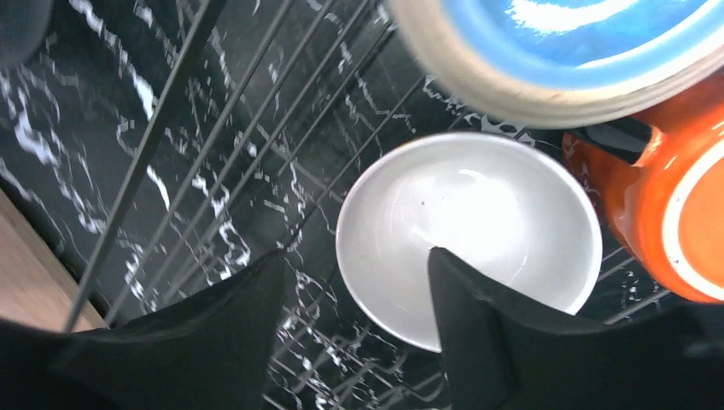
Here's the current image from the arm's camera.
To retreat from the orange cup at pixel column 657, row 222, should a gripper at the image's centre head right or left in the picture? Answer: left
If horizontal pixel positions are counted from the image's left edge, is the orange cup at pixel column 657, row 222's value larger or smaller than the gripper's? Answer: larger
